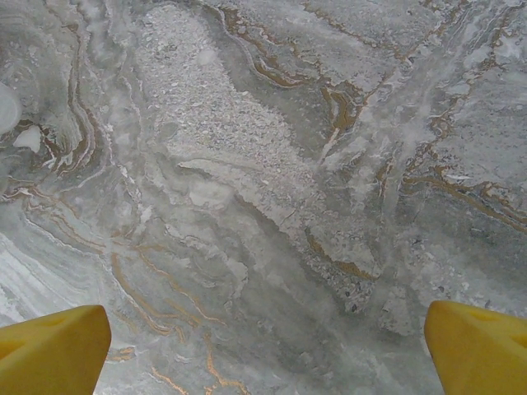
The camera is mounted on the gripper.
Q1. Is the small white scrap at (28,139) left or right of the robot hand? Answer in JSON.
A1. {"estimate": "left"}

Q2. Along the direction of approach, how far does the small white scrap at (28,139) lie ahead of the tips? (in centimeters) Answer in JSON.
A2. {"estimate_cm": 13.5}

